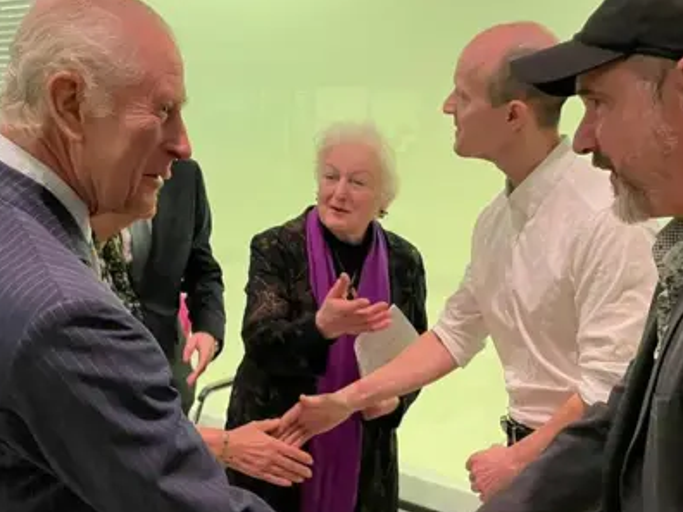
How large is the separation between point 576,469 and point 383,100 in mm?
3231

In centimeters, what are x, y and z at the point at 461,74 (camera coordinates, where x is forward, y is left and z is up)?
(190, -25, 38)

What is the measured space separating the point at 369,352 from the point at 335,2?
2682 millimetres

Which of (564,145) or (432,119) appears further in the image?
(432,119)

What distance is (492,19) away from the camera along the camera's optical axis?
14.0 feet

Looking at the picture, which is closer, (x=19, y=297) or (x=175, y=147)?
(x=19, y=297)

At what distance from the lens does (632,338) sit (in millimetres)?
1609

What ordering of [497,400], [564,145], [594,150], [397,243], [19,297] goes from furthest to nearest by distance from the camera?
[497,400]
[397,243]
[564,145]
[594,150]
[19,297]

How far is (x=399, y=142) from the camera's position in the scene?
4383 millimetres

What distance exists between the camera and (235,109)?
4912 mm

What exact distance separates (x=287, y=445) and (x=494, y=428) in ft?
8.09

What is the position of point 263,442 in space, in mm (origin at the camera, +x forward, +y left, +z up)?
(2104, 180, -427)

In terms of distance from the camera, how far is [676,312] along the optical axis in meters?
1.01

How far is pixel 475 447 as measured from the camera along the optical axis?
437 centimetres

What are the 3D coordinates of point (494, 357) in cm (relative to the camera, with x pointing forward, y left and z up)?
(441, -74, -49)

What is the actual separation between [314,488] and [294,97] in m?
2.72

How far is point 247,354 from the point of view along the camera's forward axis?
2.33 metres

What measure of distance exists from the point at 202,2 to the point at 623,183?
4037 millimetres

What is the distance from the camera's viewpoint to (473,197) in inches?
174

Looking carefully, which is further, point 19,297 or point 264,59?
point 264,59

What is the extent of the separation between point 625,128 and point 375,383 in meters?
1.17

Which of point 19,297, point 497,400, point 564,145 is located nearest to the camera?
point 19,297

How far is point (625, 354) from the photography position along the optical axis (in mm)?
1596
